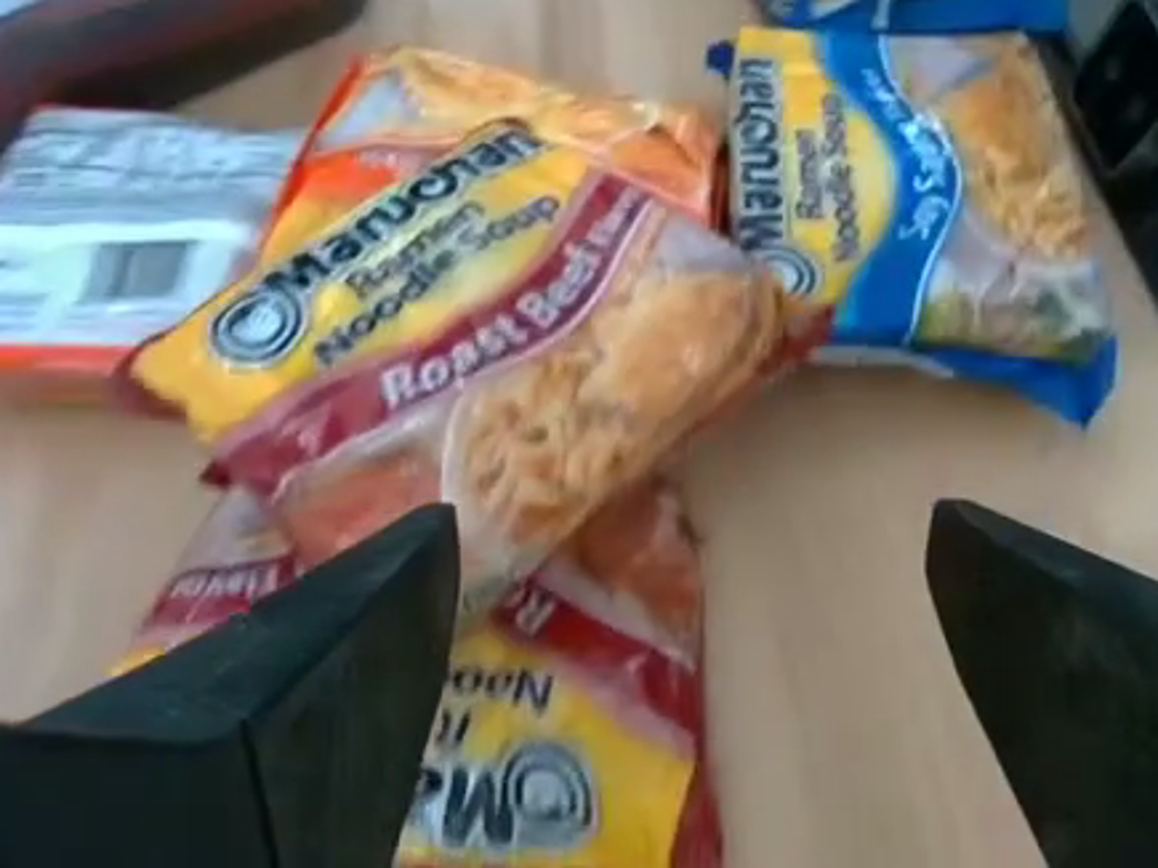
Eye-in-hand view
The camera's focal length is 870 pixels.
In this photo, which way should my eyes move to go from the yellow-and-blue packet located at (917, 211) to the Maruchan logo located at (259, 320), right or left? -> Left
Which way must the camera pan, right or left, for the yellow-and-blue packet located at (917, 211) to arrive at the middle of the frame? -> Right
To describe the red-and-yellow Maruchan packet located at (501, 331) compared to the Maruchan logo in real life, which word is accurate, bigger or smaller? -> Bigger
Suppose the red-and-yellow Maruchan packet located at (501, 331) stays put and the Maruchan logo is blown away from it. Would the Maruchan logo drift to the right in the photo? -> No
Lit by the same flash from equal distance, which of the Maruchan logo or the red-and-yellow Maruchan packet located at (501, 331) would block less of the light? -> The Maruchan logo
